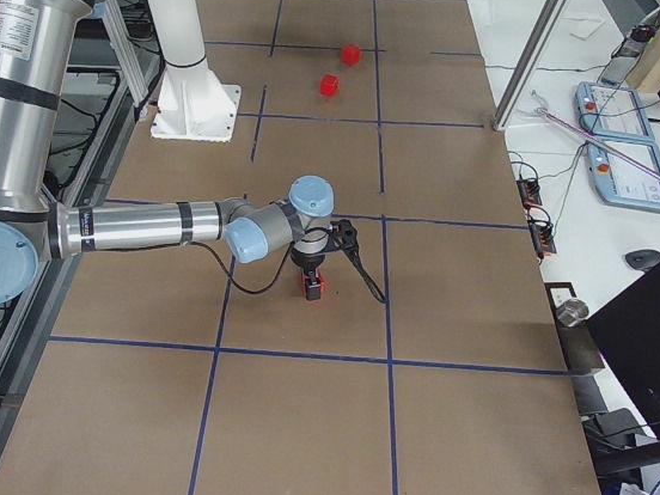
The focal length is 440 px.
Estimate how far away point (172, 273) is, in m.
1.137
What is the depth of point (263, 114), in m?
1.490
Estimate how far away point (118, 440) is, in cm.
91.3
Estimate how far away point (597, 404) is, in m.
1.024
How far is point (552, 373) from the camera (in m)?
0.987
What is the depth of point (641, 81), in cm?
170.2
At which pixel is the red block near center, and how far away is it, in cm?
(329, 84), 151.8 cm
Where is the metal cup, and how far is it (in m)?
(570, 312), 1.085 m
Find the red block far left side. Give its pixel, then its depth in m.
(350, 53), 1.621 m
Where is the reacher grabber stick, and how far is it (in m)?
(543, 110), 1.641 m
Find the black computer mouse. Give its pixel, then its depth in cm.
(642, 260), 125.7 cm
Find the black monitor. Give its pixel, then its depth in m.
(640, 335), 0.859 m
